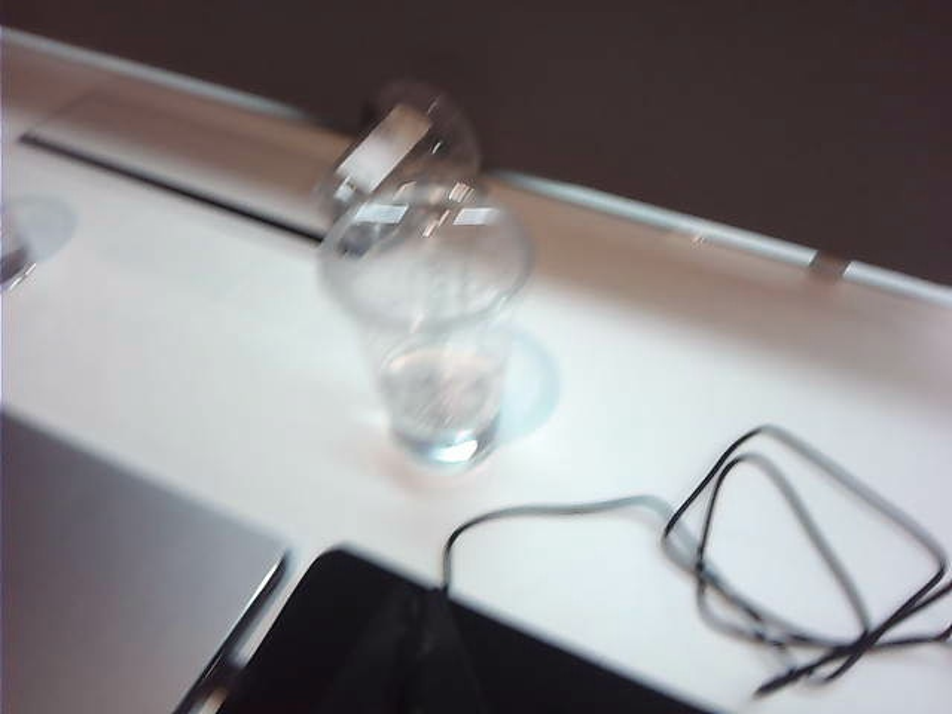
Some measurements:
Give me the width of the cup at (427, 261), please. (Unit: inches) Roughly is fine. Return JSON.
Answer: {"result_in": 3}
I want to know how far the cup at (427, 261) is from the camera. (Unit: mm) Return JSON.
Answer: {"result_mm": 297}
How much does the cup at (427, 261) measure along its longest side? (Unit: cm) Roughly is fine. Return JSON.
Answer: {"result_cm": 14}
